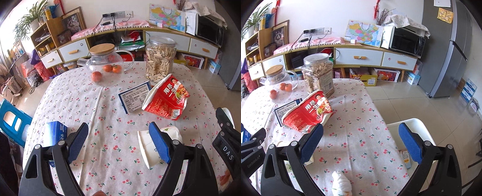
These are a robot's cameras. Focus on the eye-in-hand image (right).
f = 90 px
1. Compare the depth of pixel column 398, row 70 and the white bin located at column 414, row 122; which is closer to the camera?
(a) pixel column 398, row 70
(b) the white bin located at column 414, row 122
b
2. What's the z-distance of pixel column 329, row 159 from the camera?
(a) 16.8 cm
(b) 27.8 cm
a
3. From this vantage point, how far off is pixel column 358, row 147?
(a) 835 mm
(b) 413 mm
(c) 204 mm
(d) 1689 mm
c
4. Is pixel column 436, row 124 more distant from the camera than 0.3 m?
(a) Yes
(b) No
a
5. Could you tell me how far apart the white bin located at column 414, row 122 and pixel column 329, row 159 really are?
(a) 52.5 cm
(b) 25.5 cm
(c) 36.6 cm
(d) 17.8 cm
c
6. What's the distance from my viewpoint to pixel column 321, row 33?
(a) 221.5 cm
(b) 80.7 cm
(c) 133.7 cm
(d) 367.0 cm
b
